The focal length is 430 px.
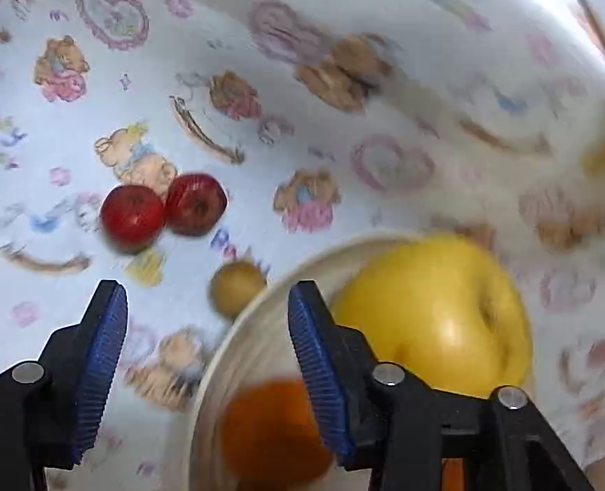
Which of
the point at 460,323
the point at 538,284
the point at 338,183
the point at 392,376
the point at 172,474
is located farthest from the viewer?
the point at 538,284

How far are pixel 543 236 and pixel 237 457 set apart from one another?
164mm

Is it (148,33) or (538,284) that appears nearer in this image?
(148,33)

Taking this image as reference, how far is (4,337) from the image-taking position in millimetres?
143

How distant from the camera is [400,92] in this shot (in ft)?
0.470

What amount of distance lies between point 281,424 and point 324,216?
3.97 inches

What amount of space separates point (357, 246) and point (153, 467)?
129 millimetres

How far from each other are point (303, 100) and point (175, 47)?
0.055 metres

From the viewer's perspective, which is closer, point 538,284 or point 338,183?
point 338,183

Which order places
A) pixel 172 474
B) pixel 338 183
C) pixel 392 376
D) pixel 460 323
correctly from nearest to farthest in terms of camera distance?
pixel 392 376
pixel 460 323
pixel 172 474
pixel 338 183

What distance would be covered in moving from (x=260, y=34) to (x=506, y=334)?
0.137m

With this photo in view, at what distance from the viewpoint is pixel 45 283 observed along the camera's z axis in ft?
0.512

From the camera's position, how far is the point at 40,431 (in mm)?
60

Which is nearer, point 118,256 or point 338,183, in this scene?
point 118,256

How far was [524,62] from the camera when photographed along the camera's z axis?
11.7 centimetres

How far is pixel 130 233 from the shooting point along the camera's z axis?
0.161m

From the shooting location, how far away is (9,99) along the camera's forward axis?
0.164 metres

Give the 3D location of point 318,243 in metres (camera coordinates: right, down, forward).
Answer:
(0.008, -0.001, 0.208)

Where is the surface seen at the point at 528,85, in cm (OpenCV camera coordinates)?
(7.9, -4.9, 12.4)

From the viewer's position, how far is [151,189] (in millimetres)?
169

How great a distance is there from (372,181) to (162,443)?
143mm

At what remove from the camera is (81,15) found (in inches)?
5.65

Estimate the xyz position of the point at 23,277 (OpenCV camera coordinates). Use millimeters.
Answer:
(-114, 17, 152)
